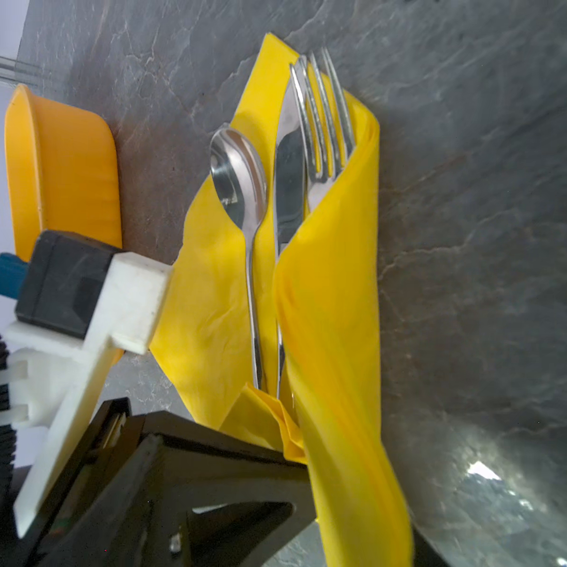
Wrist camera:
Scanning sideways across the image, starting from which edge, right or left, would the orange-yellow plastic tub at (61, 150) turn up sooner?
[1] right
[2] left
[2]
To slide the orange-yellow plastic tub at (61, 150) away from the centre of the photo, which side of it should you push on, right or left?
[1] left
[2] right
[2]
